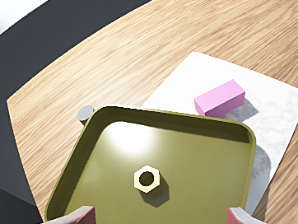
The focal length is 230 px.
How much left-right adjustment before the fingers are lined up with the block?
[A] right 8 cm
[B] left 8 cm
[A]
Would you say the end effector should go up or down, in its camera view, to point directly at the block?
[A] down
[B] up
[B]
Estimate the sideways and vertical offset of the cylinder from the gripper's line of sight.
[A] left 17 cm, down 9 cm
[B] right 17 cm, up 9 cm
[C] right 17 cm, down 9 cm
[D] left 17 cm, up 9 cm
[D]
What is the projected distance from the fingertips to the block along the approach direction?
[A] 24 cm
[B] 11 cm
[A]
